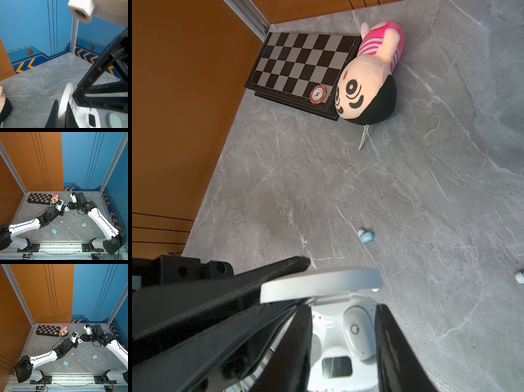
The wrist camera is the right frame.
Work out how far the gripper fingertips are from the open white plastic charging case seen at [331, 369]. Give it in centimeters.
3.7 centimeters.
